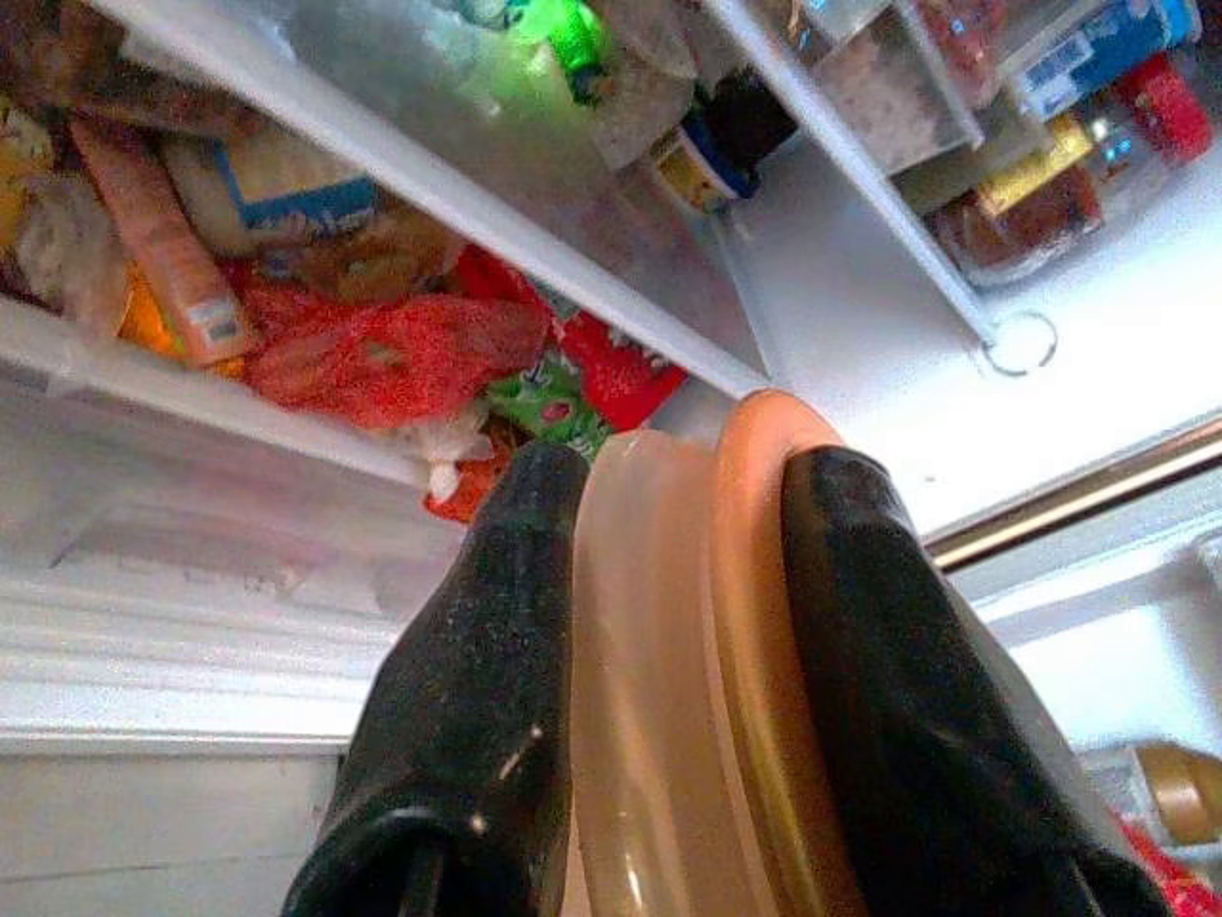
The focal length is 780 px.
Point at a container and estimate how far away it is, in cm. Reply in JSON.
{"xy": [1127, 138], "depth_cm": 45.2}
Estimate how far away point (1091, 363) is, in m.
0.51
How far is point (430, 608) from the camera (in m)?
0.07
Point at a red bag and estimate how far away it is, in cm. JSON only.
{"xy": [384, 367], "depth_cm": 51.2}
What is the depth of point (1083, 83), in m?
0.41
